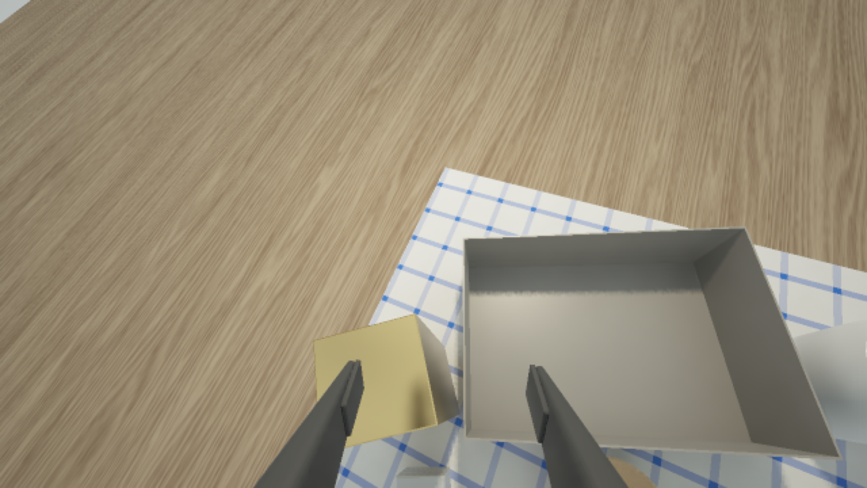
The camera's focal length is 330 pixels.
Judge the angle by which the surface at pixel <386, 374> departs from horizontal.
Around 0 deg
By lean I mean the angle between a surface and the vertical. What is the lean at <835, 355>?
Around 2 deg
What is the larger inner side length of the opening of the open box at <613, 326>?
Around 23.8 centimeters
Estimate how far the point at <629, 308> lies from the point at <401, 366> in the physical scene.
Around 26.2 centimeters
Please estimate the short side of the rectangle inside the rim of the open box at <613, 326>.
Around 16.5 centimeters
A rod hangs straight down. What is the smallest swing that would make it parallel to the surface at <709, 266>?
Around 0 deg
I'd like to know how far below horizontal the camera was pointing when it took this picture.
Around 63 deg
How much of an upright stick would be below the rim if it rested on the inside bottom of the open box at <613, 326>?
Around 7.9 centimeters
